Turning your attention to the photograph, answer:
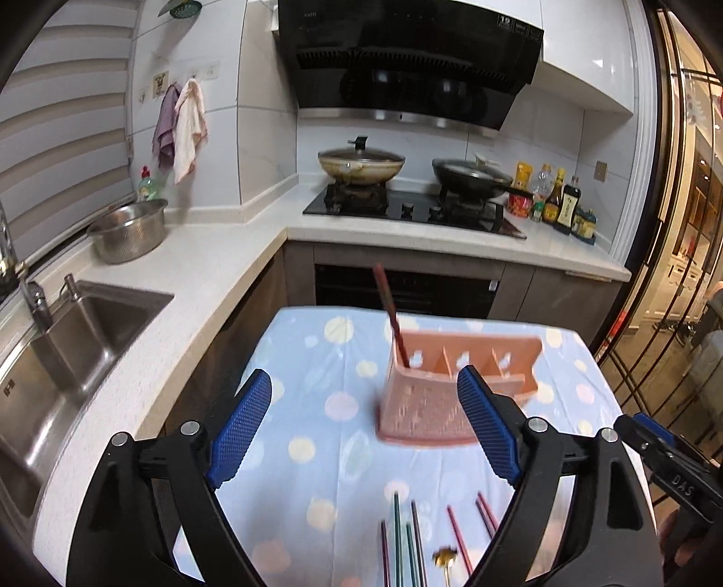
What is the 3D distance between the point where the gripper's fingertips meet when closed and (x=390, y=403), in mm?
169

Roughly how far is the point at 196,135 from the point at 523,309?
46.91 inches

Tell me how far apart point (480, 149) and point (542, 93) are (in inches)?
19.58

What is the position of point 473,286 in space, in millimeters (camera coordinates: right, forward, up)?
(355, 838, 20)

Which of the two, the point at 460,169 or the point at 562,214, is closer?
the point at 460,169

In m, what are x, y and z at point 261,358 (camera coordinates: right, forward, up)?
(-0.161, 0.417, -0.105)

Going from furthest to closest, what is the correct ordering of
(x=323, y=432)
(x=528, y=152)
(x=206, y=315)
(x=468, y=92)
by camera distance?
(x=528, y=152) > (x=468, y=92) > (x=206, y=315) > (x=323, y=432)

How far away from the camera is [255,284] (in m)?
0.596

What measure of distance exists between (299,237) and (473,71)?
2.827 ft

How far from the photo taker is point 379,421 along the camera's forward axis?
0.341 meters

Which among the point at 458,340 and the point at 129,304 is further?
the point at 129,304

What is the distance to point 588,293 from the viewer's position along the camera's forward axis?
80.5cm

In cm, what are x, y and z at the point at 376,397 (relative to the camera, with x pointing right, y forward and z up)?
(2.0, 37.4, -14.7)

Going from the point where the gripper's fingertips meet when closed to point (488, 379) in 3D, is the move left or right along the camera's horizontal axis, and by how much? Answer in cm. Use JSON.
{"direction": "right", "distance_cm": 12.1}

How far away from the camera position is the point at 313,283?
0.874 meters

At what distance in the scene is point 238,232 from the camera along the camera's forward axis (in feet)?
2.288

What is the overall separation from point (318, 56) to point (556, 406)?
1.193 metres

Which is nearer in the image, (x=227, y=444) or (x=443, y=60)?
(x=227, y=444)

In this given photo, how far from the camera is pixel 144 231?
0.551 meters

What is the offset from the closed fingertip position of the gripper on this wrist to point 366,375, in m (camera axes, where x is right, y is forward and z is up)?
(0.006, 0.277, -0.090)

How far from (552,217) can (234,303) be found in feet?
4.180

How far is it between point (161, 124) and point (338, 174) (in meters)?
0.613

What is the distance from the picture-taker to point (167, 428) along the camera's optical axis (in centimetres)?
28.3

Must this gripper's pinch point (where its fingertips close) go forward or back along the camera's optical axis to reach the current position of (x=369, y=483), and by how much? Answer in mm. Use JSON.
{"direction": "forward", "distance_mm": 137}

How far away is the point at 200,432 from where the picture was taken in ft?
0.216

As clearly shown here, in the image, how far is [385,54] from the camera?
689 mm

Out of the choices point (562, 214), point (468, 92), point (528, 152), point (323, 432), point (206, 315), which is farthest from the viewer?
point (528, 152)
